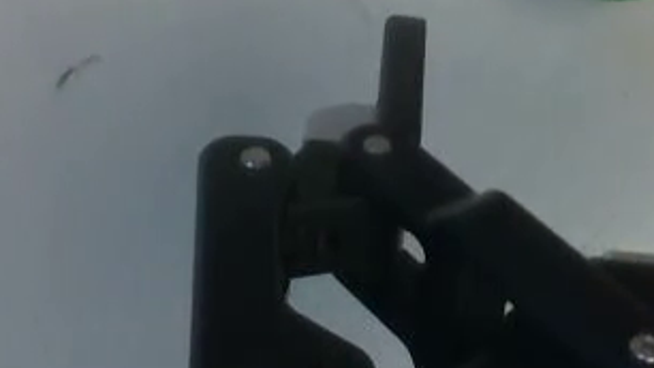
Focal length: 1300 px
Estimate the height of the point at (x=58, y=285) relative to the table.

~0 mm

